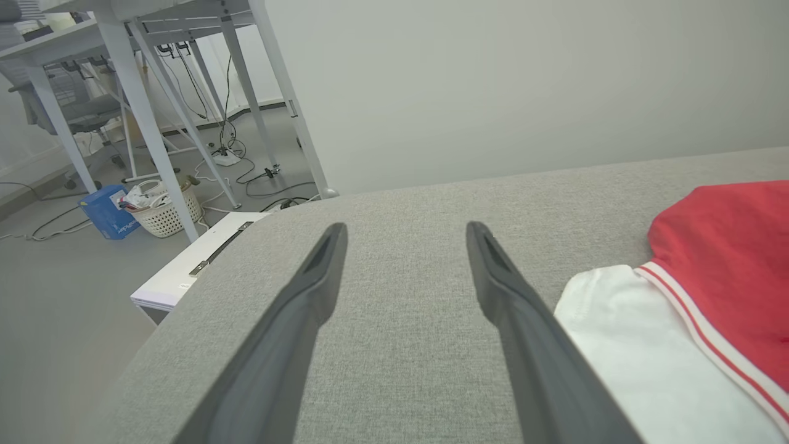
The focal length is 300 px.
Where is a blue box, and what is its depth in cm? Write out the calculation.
Pixel: (113, 221)
Edges: (98, 190), (125, 237)
Span in the image = sqrt((125 - 98)**2 + (237 - 190)**2) = 54 px
Physical span ~ 22.0 cm
Distance = focal length * physical span / span in the image = 300 * 22.0 / 54 = 122.2 cm
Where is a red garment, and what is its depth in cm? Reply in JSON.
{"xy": [716, 269], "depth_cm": 19.4}
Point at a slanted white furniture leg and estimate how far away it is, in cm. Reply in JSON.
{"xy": [111, 26], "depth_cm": 71.1}
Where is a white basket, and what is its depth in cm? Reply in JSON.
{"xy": [160, 221], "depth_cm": 117.2}
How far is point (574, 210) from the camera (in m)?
0.299
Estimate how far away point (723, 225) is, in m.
0.211
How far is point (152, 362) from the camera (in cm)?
25.9
